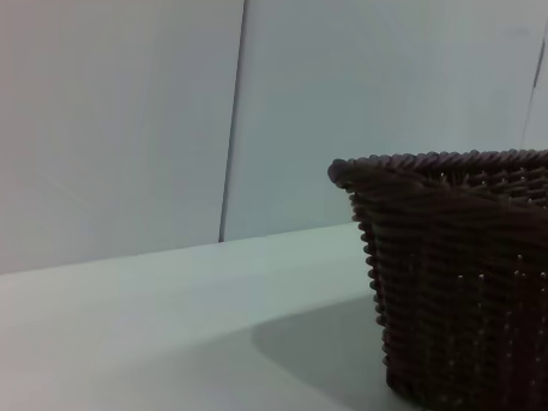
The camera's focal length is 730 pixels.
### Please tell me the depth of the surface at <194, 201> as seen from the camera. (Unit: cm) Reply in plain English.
The camera is separated from the surface at <194, 201> by 55 cm.

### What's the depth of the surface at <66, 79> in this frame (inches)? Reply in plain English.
The surface at <66, 79> lies at roughly 18 in from the camera.

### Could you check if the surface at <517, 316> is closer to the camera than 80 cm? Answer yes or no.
yes

